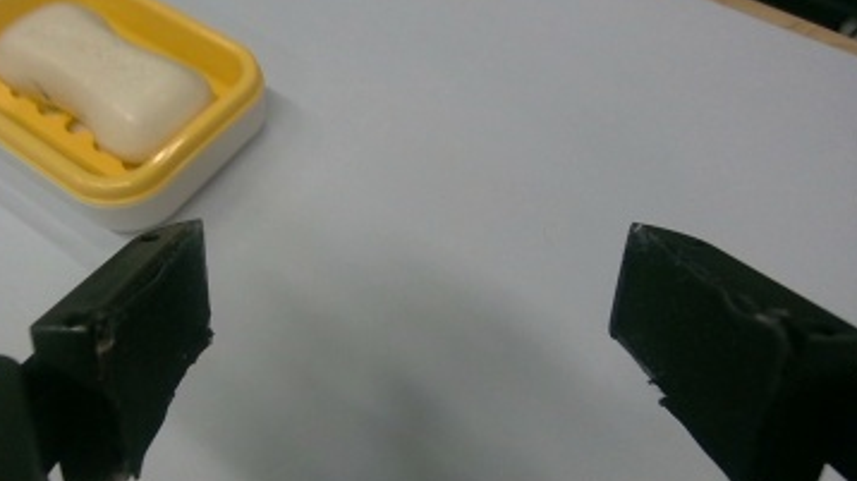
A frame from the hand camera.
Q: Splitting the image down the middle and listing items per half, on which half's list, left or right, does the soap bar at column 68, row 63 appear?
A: left
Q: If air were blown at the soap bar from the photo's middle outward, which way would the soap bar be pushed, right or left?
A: left
